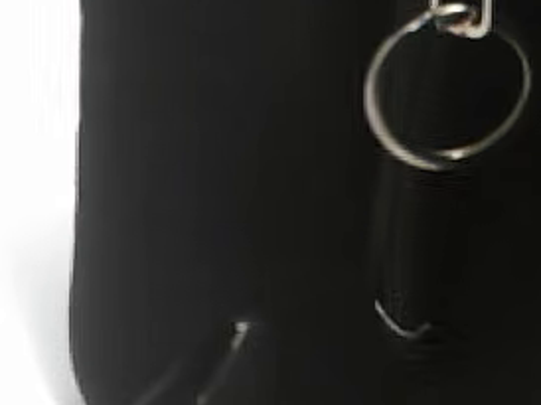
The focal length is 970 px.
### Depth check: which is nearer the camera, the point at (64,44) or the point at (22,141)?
the point at (22,141)

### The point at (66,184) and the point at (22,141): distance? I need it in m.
0.026 metres

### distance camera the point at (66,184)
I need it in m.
0.274 metres

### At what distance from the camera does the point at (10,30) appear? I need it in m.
0.344 metres

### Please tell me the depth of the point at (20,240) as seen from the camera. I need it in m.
0.255 metres

